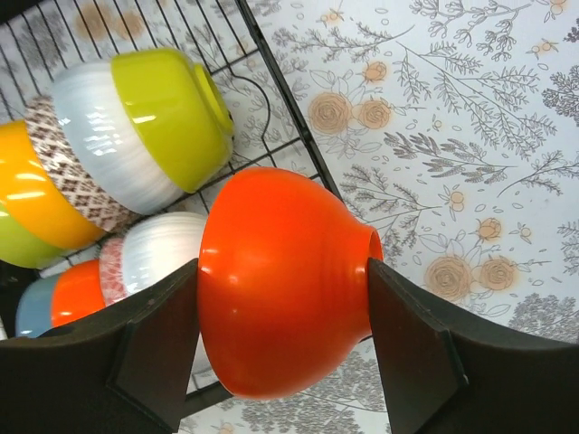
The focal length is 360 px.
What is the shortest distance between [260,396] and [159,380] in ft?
0.198

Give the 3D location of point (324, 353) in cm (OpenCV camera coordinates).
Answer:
(1.3, 5.1, 13.7)

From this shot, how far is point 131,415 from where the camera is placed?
0.078 metres

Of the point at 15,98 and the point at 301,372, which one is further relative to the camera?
the point at 15,98

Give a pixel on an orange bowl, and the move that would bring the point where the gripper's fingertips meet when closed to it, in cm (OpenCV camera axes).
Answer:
(272, 262), offset (-0.5, -0.4, -2.1)

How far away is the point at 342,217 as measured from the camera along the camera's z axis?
14.7cm

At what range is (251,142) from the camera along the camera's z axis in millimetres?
334

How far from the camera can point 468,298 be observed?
1.002 feet

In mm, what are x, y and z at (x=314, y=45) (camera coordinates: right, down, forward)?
(23, -164, 331)

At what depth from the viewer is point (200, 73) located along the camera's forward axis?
0.247m

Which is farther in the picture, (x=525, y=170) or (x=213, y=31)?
(x=213, y=31)

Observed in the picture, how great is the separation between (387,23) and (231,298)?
0.309 meters

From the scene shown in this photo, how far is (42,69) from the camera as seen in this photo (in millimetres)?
364

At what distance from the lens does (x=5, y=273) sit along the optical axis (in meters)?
0.291

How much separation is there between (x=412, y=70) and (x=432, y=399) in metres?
0.309

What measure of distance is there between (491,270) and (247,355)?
0.845ft

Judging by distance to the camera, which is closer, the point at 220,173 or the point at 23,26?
the point at 220,173

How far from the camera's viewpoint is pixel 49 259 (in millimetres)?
277
